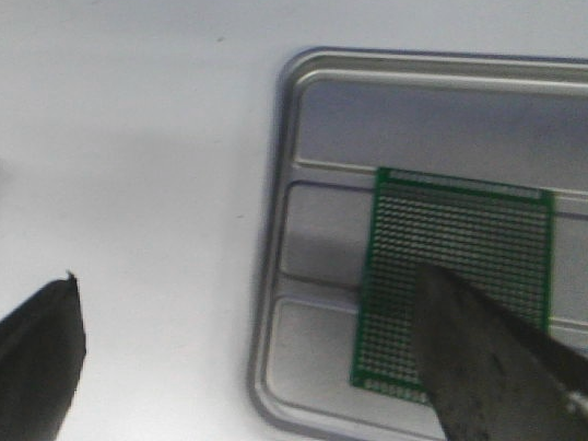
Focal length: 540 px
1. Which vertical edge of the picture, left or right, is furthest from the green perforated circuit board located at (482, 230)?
left
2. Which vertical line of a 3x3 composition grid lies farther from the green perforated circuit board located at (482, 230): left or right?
left
